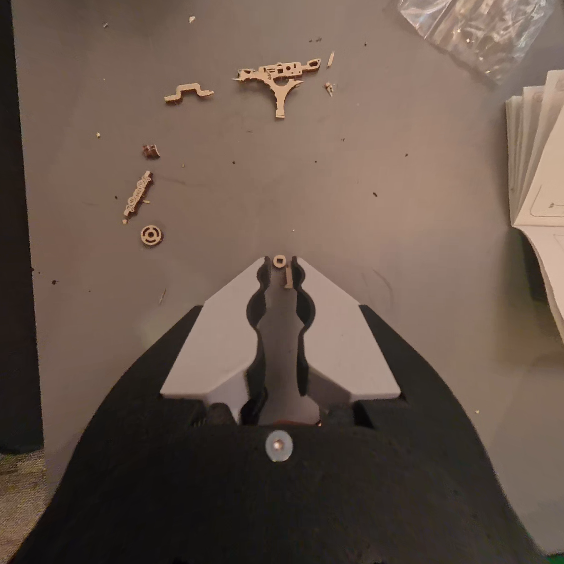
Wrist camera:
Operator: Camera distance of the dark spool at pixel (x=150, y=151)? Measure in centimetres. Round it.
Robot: Approximately 16 centimeters.
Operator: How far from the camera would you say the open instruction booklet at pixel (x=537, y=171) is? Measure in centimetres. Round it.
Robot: 14 centimeters or so.
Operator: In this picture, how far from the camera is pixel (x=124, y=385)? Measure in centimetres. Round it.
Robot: It's 6 centimeters away.
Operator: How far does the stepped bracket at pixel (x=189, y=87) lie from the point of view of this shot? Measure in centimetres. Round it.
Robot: Its depth is about 16 centimeters.
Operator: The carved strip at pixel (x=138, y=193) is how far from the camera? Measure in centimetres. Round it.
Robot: Maybe 15 centimeters.
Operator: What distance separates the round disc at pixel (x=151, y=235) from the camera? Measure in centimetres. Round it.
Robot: Around 15 centimeters.
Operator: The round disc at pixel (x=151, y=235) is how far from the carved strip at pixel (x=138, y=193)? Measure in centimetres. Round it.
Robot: Close to 3 centimeters.
